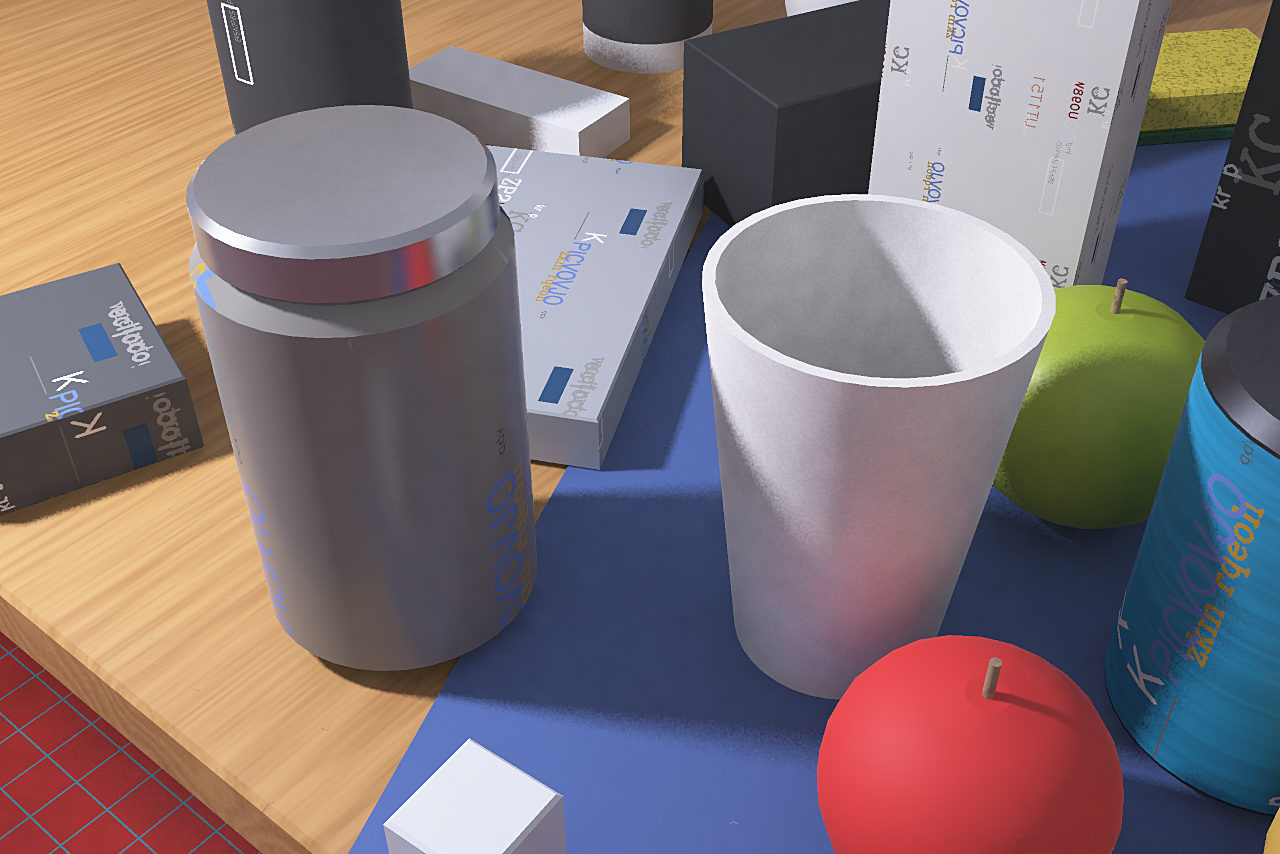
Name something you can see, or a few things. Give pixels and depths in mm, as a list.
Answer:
- block (519, 105): 597 mm

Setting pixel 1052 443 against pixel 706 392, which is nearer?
pixel 1052 443

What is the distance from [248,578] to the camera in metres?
0.401

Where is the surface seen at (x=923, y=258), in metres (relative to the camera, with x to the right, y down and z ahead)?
(0.072, -0.043, 0.345)

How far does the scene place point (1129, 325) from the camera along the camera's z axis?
0.379 metres

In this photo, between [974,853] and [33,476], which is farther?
[33,476]

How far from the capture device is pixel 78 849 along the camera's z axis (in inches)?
41.60

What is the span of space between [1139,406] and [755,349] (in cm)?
13.5

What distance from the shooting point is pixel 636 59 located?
663mm

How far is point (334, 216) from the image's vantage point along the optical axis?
0.970ft

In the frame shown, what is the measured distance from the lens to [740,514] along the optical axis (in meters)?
0.336

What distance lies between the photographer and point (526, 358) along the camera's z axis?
44.7 cm

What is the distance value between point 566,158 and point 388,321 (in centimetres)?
27.1

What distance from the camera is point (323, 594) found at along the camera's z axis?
0.348 meters

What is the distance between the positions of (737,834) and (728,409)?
10.4cm

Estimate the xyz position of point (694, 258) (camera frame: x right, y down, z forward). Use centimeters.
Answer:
(2.1, -6.6, 53.3)

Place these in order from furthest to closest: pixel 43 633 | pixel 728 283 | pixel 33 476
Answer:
1. pixel 33 476
2. pixel 43 633
3. pixel 728 283

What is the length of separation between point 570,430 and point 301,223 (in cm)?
15.0
